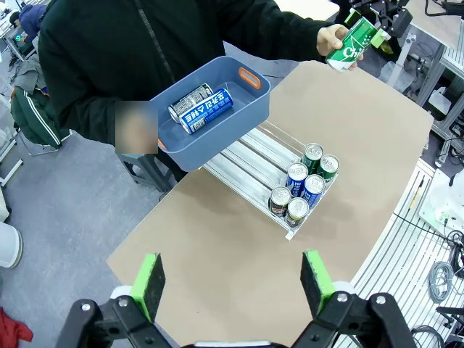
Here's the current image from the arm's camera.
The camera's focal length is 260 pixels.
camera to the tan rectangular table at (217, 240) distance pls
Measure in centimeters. 73.6 centimeters.
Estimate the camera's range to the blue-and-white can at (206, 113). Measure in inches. 23.6 inches.
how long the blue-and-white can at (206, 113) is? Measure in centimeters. 13.5 centimeters.
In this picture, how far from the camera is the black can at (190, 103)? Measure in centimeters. 61.4 centimeters.
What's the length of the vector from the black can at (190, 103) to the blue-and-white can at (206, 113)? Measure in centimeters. 5.3 centimeters.
